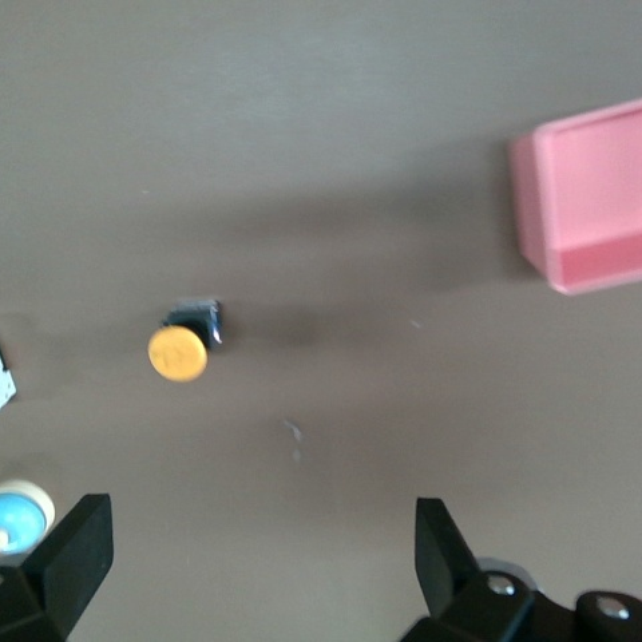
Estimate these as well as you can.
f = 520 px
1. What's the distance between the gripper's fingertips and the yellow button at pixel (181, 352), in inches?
8.1 in
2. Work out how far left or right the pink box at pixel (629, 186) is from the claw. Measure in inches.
Right by 10.2 in
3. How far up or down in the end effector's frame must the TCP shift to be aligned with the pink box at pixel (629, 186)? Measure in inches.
Up by 5.3 in
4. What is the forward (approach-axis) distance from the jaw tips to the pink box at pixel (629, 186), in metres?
0.237 m
